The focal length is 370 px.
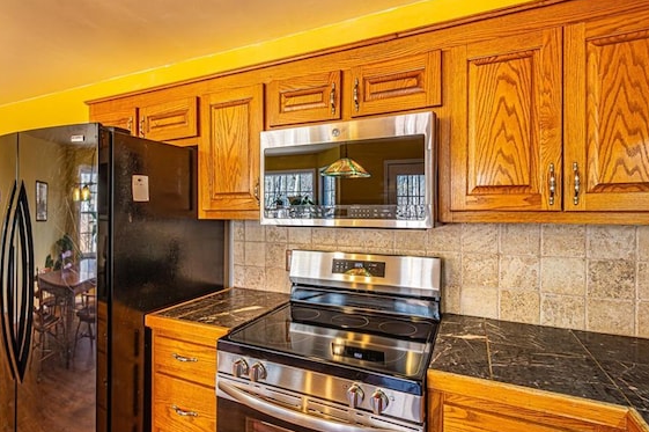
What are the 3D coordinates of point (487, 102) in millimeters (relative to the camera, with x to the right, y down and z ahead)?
(610, -425, 1399)

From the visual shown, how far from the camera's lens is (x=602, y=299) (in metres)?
1.51

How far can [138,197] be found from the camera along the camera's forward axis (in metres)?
1.68

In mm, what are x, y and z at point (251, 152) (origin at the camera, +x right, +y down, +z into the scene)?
(-366, -318, 1828)

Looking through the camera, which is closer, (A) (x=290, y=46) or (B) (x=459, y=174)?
(B) (x=459, y=174)

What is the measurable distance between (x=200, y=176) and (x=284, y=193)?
1.91 ft

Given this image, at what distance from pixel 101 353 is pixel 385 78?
1.68 m

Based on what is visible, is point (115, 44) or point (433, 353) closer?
point (433, 353)

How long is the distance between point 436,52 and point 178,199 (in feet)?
4.61

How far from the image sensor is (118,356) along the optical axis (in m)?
1.58

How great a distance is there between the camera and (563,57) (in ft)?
4.27

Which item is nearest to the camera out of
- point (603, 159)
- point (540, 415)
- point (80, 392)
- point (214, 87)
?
point (540, 415)

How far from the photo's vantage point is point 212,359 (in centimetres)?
152

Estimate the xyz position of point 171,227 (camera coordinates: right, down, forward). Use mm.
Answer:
(-784, 59, 1857)

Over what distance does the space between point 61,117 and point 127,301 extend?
233 centimetres

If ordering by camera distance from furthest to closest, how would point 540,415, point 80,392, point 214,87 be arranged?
point 214,87 → point 80,392 → point 540,415

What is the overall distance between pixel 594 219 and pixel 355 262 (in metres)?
0.98

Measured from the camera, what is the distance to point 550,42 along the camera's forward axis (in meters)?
1.32

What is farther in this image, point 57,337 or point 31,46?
point 31,46

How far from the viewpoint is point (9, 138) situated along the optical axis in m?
1.75

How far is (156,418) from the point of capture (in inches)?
65.3

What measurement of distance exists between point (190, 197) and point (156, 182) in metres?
0.23

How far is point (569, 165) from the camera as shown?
129cm
